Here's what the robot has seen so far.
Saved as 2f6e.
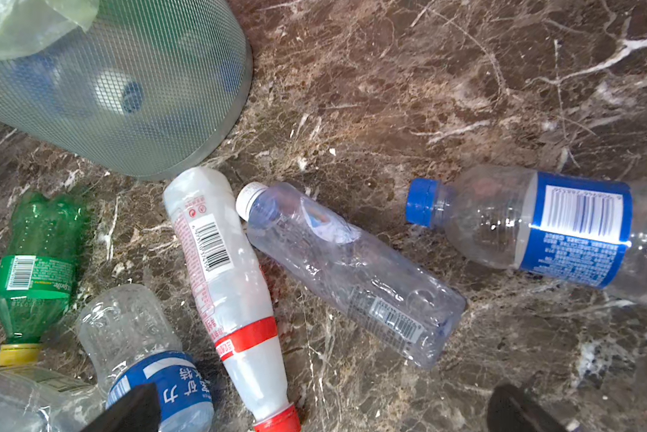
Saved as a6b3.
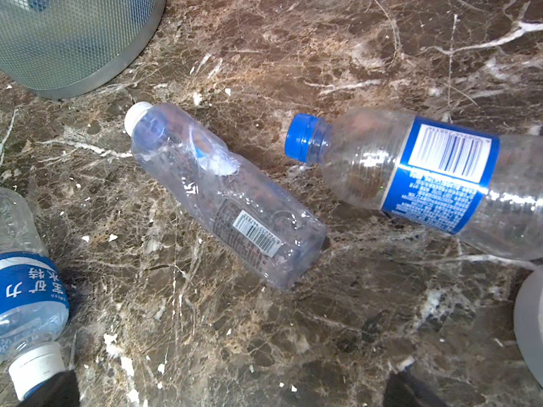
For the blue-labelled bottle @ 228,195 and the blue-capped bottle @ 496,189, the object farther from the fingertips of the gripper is the blue-capped bottle.
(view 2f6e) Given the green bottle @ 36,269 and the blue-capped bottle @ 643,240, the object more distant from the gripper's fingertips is the green bottle.
